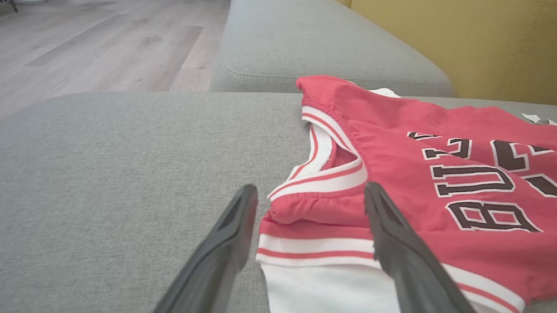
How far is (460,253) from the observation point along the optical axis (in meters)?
0.150

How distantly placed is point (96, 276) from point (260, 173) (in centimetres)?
12.7

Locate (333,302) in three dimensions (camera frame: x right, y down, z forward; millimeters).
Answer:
(31, 83, 147)

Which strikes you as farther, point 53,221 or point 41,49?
point 41,49

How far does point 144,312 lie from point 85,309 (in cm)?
3.2

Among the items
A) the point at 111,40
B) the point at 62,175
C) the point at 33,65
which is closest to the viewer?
the point at 62,175

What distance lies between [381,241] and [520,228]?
17.7 cm

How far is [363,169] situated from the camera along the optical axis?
0.207 metres

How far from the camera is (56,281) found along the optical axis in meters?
0.160

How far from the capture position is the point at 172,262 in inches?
6.60

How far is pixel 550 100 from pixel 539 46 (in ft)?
0.504

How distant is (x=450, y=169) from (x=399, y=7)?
3.077ft

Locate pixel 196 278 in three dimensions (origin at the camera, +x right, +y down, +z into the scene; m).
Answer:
(-0.020, 0.030, 0.067)

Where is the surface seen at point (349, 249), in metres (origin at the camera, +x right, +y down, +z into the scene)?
(0.045, 0.058, 0.164)

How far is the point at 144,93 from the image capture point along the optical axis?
38.0cm

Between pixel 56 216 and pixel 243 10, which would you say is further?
pixel 243 10

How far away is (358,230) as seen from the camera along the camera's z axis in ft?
0.566

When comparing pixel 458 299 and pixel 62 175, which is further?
pixel 62 175

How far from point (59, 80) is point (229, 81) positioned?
1.138 m

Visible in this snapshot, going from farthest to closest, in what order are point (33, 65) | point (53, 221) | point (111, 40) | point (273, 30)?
1. point (111, 40)
2. point (33, 65)
3. point (273, 30)
4. point (53, 221)

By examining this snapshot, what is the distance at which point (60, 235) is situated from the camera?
0.185 metres

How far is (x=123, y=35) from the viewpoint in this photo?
73.99 inches

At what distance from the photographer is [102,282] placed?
15.9 centimetres
